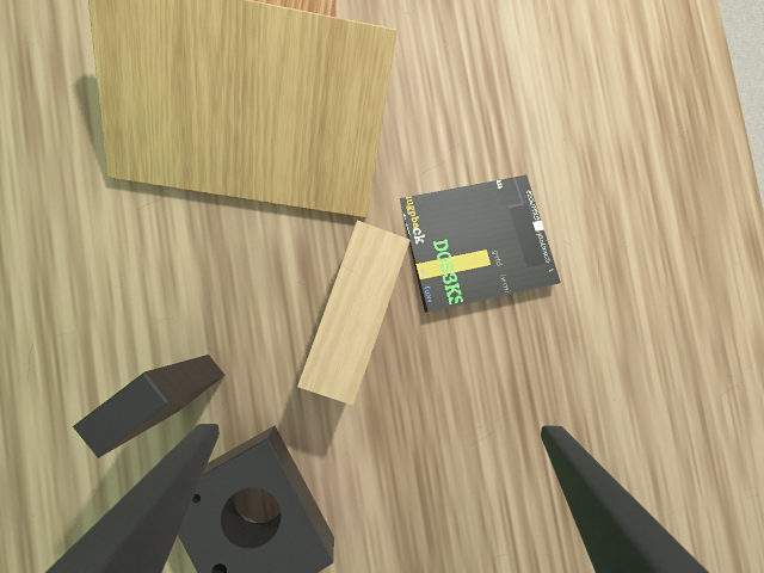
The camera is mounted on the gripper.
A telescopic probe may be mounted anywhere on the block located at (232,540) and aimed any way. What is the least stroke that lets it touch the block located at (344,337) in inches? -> around 1.2 inches
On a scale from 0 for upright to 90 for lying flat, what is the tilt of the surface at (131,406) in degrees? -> around 90°
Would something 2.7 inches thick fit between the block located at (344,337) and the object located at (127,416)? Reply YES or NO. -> NO
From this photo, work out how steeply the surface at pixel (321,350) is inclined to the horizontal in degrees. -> around 0°
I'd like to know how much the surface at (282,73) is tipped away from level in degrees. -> around 32°
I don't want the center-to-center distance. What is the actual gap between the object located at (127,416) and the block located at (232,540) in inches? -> around 1.3 inches
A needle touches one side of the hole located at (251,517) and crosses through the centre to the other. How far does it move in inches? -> around 1.1 inches
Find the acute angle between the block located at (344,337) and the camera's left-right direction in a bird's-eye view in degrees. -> around 71°
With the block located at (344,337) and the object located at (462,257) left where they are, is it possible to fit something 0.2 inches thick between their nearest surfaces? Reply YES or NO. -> YES
